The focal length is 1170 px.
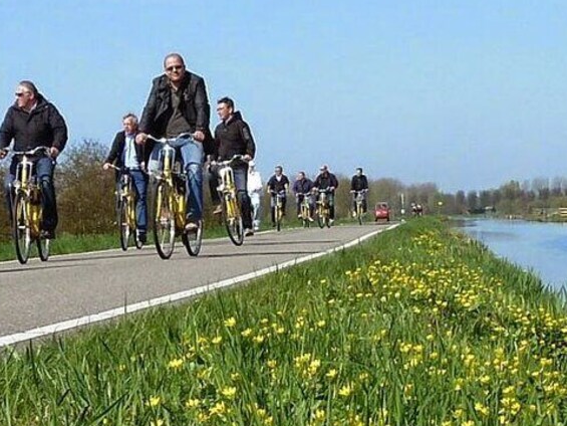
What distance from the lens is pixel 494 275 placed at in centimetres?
1211

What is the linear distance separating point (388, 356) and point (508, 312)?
10.2 feet

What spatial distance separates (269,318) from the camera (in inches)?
223

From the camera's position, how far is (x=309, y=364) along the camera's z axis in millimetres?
4338

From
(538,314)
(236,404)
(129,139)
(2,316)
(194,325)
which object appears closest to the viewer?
(236,404)

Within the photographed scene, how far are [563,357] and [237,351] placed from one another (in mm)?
2906

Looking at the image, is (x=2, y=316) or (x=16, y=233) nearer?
(x=2, y=316)

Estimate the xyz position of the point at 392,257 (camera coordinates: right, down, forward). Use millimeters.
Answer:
(1111, 454, 11845)

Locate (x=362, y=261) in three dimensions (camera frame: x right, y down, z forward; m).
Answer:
(0.71, 0.44, 10.45)

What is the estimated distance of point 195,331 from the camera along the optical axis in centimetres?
504

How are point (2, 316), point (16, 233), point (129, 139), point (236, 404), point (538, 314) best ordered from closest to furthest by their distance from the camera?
point (236, 404), point (2, 316), point (538, 314), point (16, 233), point (129, 139)

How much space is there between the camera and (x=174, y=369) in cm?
429

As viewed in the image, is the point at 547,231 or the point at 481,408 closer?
the point at 481,408

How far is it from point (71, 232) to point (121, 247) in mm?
18537

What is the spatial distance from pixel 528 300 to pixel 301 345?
5.07 m

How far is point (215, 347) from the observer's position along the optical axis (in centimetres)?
463

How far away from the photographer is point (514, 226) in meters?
58.9

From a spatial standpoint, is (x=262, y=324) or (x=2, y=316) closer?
(x=262, y=324)

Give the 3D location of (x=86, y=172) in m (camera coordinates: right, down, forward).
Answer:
(-6.04, -1.25, 36.21)

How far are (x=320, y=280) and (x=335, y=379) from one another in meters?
3.77

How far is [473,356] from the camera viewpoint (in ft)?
16.6

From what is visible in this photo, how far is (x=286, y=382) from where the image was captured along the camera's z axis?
13.3 ft

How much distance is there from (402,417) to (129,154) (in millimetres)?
13604
